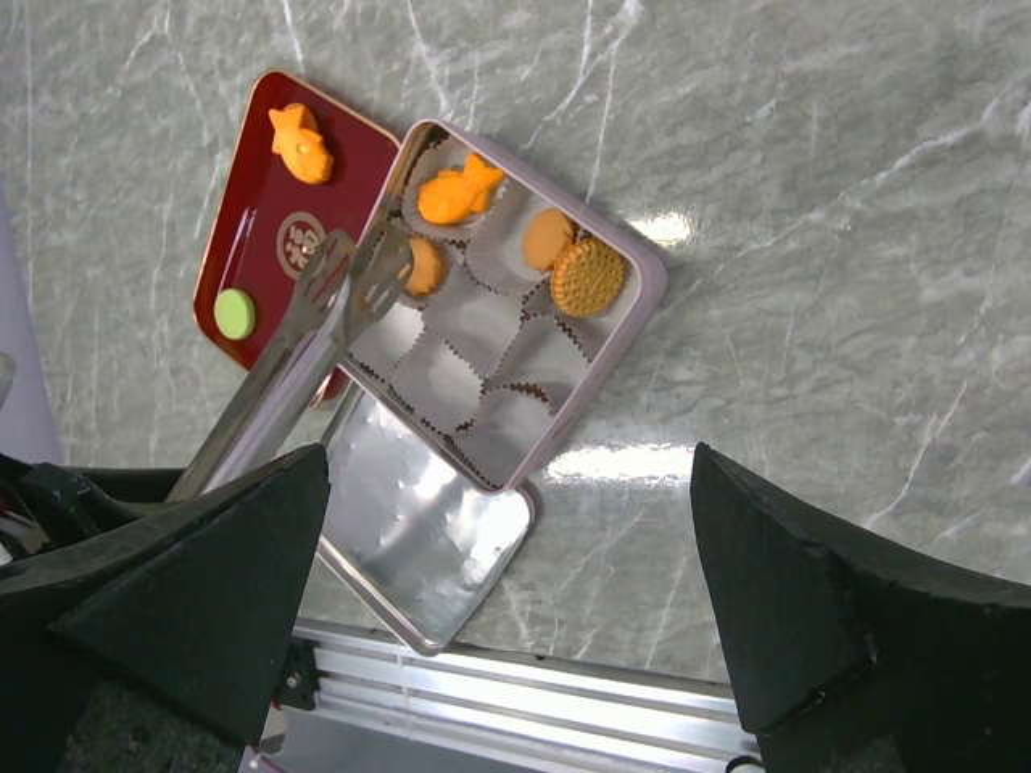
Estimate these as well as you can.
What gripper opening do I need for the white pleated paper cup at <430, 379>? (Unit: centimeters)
6.6
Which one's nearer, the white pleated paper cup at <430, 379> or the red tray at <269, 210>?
white pleated paper cup
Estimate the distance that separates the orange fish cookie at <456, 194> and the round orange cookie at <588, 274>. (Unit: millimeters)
115
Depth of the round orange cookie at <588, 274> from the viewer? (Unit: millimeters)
377
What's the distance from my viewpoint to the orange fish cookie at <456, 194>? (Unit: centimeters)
42.4
